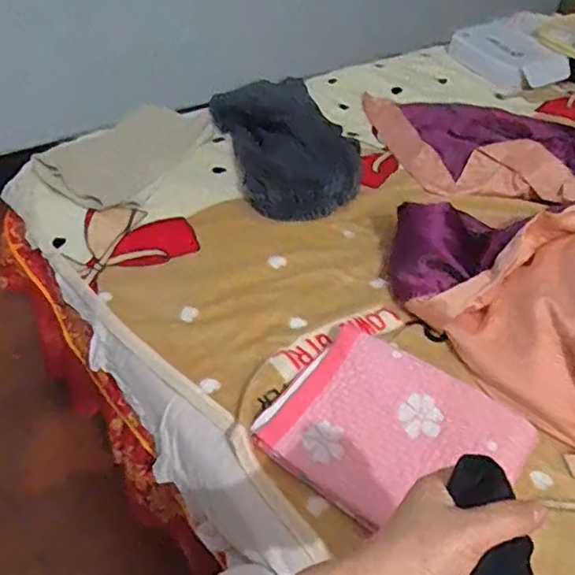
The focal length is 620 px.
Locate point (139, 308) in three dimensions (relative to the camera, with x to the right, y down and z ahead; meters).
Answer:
(-0.199, 0.028, 0.826)

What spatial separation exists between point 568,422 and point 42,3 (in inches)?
59.02

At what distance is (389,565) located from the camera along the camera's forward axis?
347mm

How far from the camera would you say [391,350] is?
0.713m

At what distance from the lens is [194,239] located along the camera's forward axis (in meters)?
0.895

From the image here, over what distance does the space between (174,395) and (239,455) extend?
125 mm

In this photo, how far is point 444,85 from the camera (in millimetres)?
1329

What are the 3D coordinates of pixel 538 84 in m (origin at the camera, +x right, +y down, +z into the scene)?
(0.559, -0.452, 1.373)

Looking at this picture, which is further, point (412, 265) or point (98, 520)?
point (98, 520)

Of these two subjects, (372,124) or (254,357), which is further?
(372,124)

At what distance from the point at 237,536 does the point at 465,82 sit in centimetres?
108.1

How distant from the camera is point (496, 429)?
2.135 ft

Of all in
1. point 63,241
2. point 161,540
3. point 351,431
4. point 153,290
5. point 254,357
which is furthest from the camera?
point 161,540

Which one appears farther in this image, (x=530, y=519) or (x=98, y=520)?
(x=98, y=520)

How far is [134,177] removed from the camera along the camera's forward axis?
94.9 centimetres

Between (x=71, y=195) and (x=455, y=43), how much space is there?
942mm

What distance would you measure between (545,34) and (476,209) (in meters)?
0.840

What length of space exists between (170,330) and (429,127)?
2.079 feet

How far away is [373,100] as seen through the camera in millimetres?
1224

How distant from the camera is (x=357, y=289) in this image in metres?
0.837

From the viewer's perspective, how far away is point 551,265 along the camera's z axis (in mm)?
754

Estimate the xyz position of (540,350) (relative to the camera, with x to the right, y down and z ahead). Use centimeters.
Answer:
(28.3, 7.0, 68.8)

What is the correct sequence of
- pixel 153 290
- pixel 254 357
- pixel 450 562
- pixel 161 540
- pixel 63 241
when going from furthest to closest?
pixel 161 540 → pixel 63 241 → pixel 153 290 → pixel 254 357 → pixel 450 562
